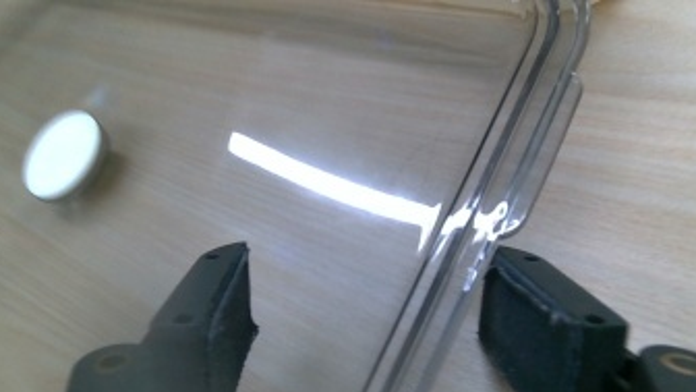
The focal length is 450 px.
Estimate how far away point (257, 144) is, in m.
0.156
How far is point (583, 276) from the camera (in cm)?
10.6
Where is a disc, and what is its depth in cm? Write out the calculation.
Pixel: (65, 156)
Edge pixels: (29, 189), (96, 121)
Span in pixels = √((96 − 29)² + (189 − 121)²) = 95 px
True span ≈ 3.6 cm
Distance from the camera = focal length × true span / span in pixels = 450 × 3.6 / 95 = 17.1 cm
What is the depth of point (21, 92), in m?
0.223
